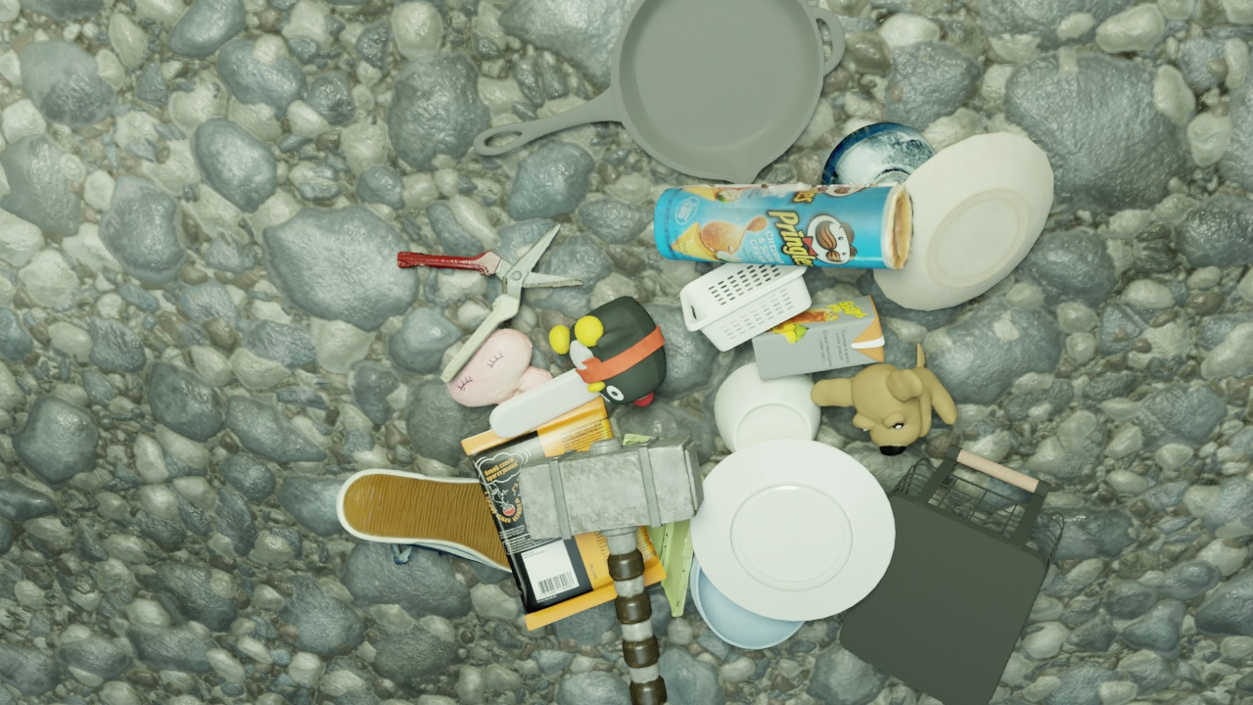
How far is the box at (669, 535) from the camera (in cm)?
102.0
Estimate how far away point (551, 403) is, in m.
0.955
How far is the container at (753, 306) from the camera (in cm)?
89.4
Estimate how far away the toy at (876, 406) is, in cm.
90.1
